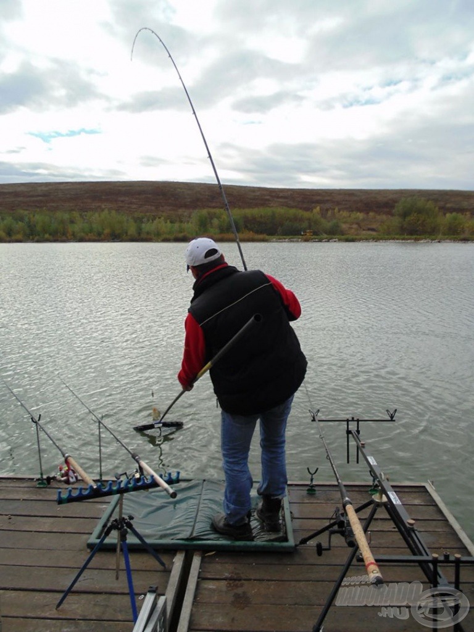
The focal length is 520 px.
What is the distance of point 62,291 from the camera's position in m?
20.3

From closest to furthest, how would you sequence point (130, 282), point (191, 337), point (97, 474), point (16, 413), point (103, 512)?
point (191, 337) → point (103, 512) → point (97, 474) → point (16, 413) → point (130, 282)

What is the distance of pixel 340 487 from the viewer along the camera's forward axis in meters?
2.99

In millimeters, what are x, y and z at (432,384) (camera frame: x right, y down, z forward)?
(3544, 1233, 9383)

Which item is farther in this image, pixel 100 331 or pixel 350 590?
pixel 100 331

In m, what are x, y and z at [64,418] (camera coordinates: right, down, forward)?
(-2.70, 1.61, 8.12)

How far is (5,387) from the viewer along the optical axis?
917 centimetres

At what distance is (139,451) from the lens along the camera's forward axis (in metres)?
7.10

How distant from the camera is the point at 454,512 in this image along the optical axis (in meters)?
5.58

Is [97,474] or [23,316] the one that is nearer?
[97,474]

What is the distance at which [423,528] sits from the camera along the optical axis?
12.5 ft

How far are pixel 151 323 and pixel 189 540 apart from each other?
35.6ft

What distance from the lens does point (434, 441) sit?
7227 millimetres

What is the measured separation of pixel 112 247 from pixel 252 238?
15.4 meters

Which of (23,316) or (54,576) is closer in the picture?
(54,576)

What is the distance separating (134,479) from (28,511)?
163cm

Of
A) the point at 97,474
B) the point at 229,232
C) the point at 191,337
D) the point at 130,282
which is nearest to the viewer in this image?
the point at 191,337

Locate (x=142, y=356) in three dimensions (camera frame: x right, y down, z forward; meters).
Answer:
(-2.00, 0.85, 10.97)

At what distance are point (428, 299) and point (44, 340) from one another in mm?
12817

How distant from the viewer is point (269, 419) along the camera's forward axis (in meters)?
3.41

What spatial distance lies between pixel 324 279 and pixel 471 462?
17176mm

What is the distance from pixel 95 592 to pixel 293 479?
3486mm

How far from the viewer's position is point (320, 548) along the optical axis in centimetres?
326
